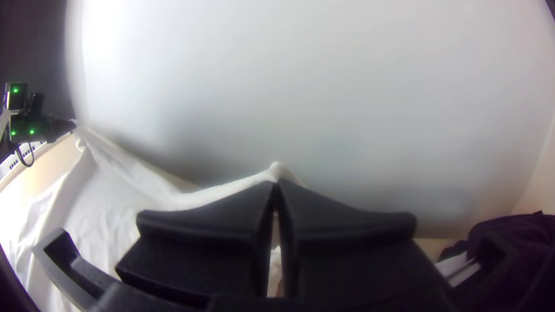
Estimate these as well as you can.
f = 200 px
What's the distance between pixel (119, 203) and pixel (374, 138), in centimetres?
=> ~46.4 centimetres
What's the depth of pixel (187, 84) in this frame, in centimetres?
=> It's roughly 38.3 centimetres from the lens.
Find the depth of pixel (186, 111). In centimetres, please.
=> Its depth is about 41.3 centimetres.
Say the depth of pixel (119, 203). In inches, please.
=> 9.9 inches from the camera.
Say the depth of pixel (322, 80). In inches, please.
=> It's roughly 11.9 inches from the lens.
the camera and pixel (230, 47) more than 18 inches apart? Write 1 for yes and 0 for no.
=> 0
